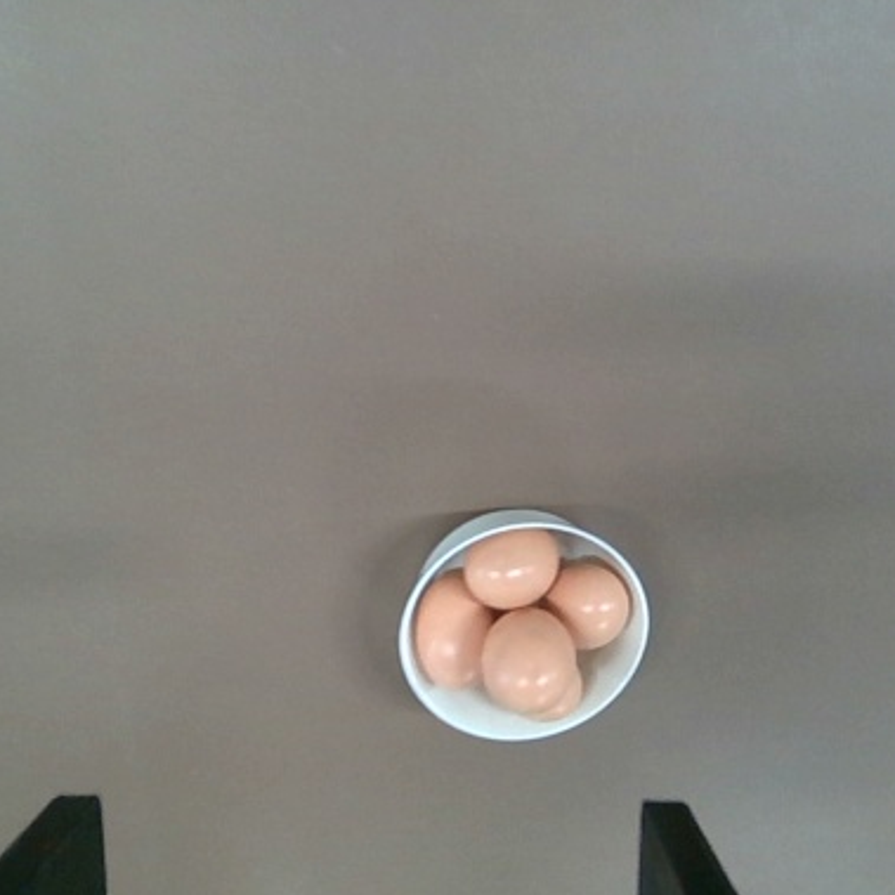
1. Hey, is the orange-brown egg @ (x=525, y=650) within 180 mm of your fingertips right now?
No
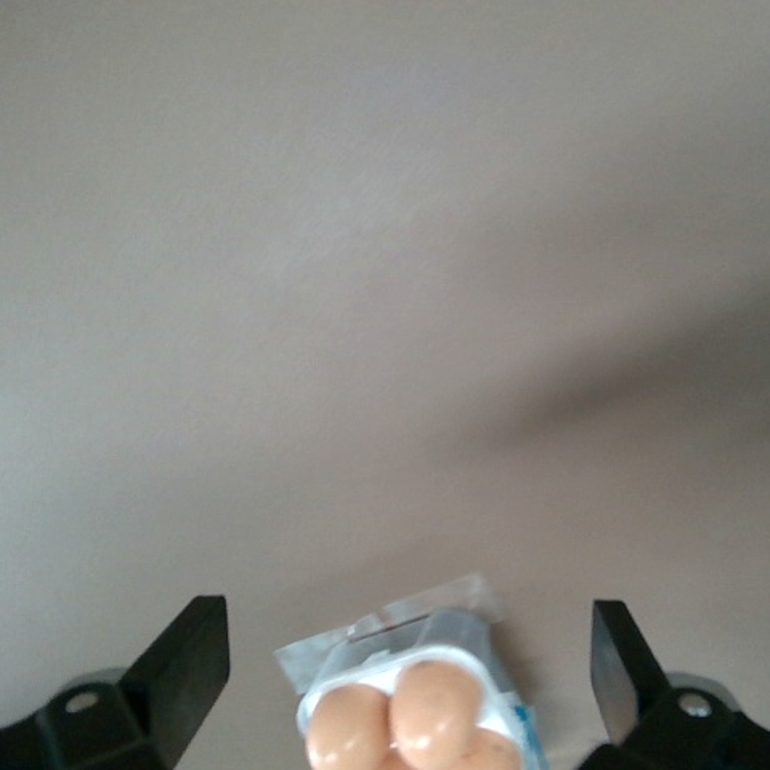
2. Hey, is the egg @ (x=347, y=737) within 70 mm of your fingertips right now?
No
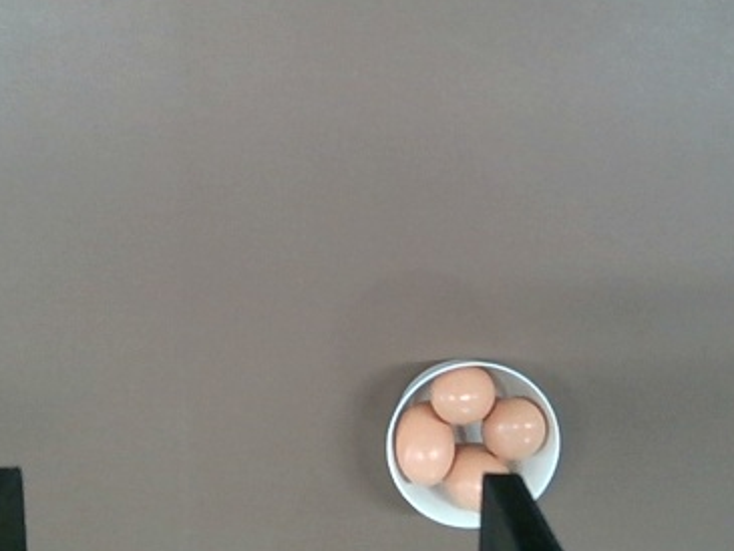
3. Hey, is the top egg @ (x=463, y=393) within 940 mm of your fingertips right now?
Yes
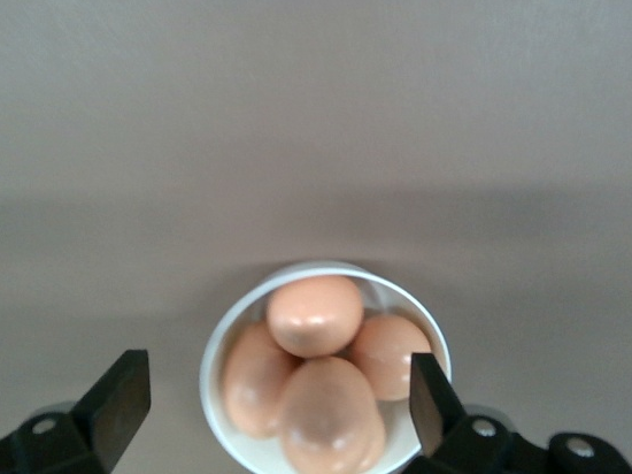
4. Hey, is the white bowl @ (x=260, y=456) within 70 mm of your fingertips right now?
No
